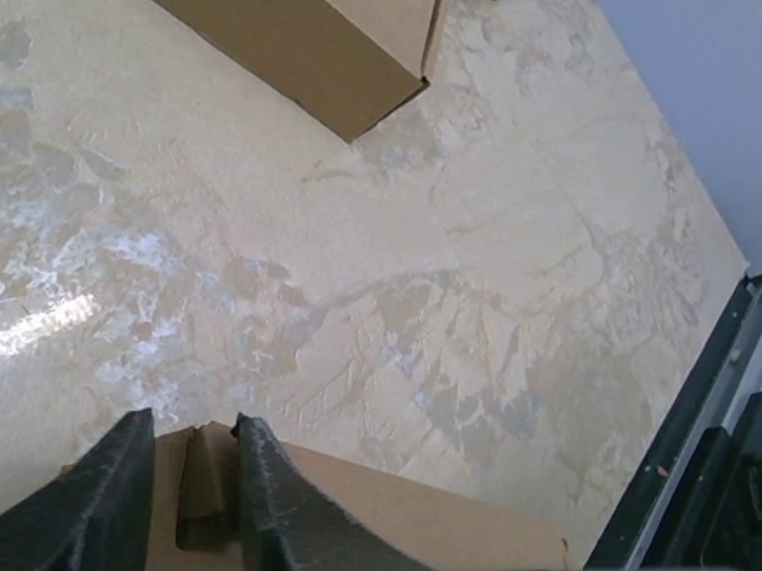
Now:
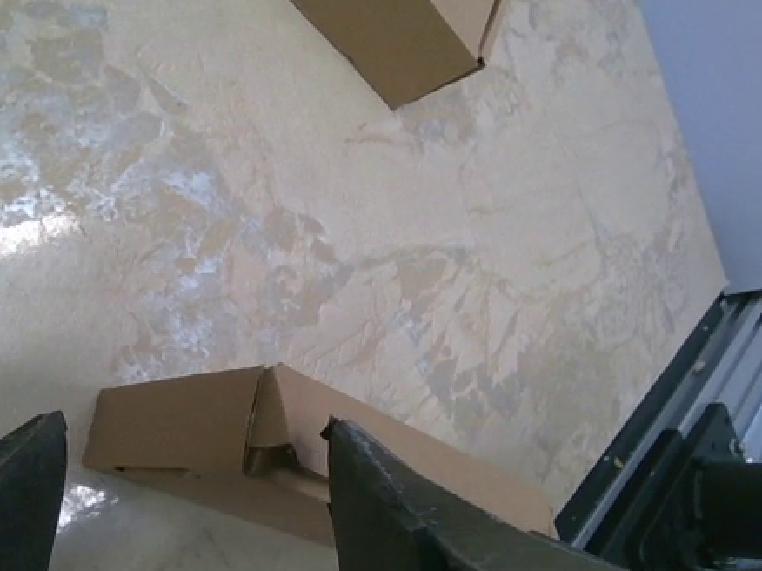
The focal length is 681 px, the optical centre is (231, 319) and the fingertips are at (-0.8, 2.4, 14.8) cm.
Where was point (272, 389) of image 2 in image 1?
[201, 450]
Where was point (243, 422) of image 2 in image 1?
[177, 490]
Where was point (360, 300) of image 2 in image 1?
[340, 339]
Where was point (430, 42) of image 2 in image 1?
[371, 71]
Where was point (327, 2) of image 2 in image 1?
[261, 48]
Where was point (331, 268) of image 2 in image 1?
[303, 311]
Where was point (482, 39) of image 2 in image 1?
[423, 59]
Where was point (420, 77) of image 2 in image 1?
[368, 106]
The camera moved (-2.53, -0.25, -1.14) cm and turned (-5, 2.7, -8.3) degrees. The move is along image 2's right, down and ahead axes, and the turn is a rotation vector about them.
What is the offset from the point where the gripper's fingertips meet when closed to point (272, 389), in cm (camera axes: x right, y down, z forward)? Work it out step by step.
In image 1: (201, 450)
Lens distortion: small
With the camera's turn undone = (201, 450) rotated by (5, -2.7, 8.3) degrees = (155, 382)
Shift in x = 155 - 272 = -117 px
Pixels from centre = 155 - 231 = -76 px
Depth = (focal length * move right - pixels from centre * move ahead) / shift = (681 * (-2.53) - (-76) * (-1.14)) / (-117) = (-1722.93 - 86.64) / (-117) = -1809.57 / (-117) = 15.5 cm
Right of the camera = (x - centre x) * depth / focal length = (272 - 231) * 15.5 / 681 = 0.9 cm
Down from the camera = (y - centre y) * depth / focal length = (389 - 319) * 15.5 / 681 = 1.6 cm
From the fingertips = (right, down, depth) - fingertips = (0.9, 1.6, 15.5) - (-0.8, 2.4, 14.8) = (1.7, -0.8, 0.7) cm
Would the fingertips close on that exact spot? maybe
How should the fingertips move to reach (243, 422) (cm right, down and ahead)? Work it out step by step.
In image 1: (177, 490)
Lens distortion: small
With the camera's turn undone = (177, 490) rotated by (5, -2.7, 8.3) degrees = (126, 417)
Shift in x = 126 - 243 = -117 px
Pixels from centre = 126 - 231 = -105 px
Depth = (focal length * move right - pixels from centre * move ahead) / shift = (681 * (-2.53) - (-105) * (-1.14)) / (-117) = (-1722.93 - 119.7) / (-117) = -1842.63 / (-117) = 15.7 cm
Right of the camera = (x - centre x) * depth / focal length = (243 - 231) * 15.7 / 681 = 0.3 cm
Down from the camera = (y - centre y) * depth / focal length = (422 - 319) * 15.7 / 681 = 2.4 cm
From the fingertips = (right, down, depth) - fingertips = (0.3, 2.4, 15.7) - (-0.8, 2.4, 14.8) = (1.1, 0.0, 0.9) cm
Would the fingertips close on that exact spot? maybe
